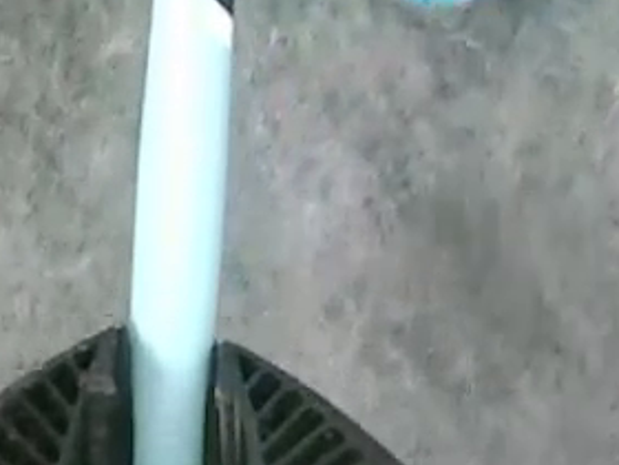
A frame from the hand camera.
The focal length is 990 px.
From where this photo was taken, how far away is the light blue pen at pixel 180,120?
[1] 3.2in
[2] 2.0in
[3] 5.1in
3
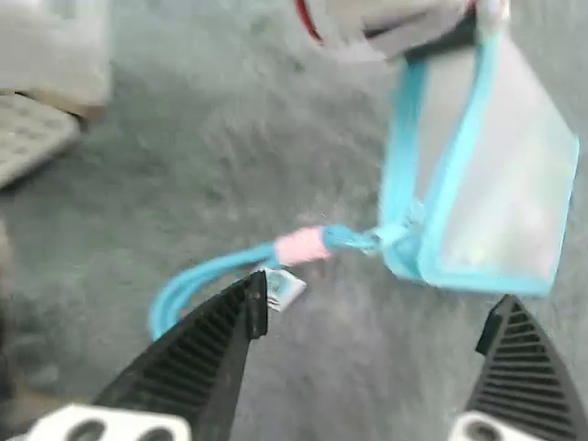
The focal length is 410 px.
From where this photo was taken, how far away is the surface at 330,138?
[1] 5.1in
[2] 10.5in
2
